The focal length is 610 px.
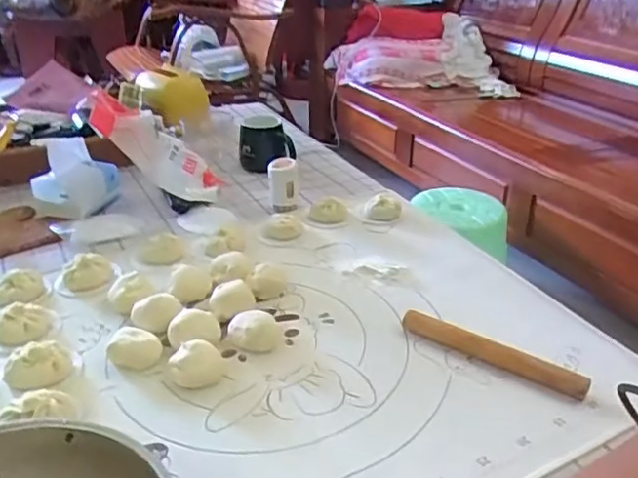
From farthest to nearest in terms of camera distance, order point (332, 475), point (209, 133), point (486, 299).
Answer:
point (209, 133)
point (486, 299)
point (332, 475)

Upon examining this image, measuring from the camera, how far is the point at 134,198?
1.06 meters

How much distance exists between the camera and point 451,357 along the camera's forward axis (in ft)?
2.25

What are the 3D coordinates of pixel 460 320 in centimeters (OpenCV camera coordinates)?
(18.0, 10.3, 77.2)

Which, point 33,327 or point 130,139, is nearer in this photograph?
point 33,327

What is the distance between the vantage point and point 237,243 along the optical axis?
890 mm

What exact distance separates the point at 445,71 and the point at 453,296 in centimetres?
167.1

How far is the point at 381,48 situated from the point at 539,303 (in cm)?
170.8

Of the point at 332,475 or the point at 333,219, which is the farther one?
the point at 333,219

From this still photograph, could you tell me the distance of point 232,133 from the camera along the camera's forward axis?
133.4cm

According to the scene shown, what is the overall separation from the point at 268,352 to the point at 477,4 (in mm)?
1993

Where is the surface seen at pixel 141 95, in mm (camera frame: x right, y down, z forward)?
(-372, -302, 1280)

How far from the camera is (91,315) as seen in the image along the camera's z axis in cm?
76.1

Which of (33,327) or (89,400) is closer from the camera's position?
(89,400)

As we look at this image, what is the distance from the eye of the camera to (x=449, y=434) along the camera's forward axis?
0.59 metres

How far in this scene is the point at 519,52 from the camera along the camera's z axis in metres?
2.16

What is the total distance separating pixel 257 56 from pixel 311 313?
230.8 centimetres

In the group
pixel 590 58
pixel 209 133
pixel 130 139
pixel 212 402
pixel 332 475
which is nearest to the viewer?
pixel 332 475

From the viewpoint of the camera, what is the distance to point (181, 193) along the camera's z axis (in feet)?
3.47

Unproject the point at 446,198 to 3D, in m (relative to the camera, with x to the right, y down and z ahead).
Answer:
(0.333, -0.106, 1.594)

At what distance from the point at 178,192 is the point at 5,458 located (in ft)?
2.01

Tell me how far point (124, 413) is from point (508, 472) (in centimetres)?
37.8

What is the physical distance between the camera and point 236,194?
1.09 metres
